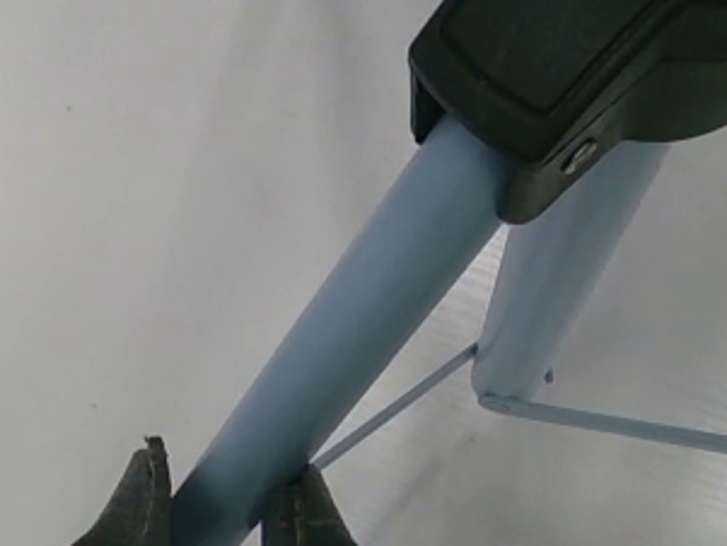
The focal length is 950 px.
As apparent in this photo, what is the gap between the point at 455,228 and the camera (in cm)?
10.7

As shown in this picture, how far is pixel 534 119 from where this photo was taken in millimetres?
95

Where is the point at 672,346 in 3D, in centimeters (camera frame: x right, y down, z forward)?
(10.2, 2.5, 32.1)

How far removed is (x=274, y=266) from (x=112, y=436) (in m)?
0.082

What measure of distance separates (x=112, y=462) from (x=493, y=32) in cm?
25.1

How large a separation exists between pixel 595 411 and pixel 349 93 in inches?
5.76

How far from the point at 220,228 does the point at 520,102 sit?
25.6 centimetres

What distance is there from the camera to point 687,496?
30.2cm

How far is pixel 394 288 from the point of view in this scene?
0.113m

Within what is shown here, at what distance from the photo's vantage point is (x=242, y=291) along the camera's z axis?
1.092 ft

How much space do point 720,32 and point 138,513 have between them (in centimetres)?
8.2

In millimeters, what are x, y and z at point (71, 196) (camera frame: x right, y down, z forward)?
(-109, -28, 349)

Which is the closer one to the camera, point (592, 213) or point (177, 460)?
point (592, 213)

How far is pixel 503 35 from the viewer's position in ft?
0.316

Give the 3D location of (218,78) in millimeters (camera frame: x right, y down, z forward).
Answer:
(-56, -74, 365)

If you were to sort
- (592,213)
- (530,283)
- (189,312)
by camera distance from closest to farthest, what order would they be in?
1. (592,213)
2. (530,283)
3. (189,312)

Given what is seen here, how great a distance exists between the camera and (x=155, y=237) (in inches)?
13.44

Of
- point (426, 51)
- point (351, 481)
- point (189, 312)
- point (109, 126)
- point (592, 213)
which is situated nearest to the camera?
point (426, 51)

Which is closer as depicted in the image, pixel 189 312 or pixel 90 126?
pixel 189 312

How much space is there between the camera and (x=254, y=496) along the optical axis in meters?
0.132

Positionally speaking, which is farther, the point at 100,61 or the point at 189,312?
the point at 100,61

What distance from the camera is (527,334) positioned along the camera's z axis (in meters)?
0.218
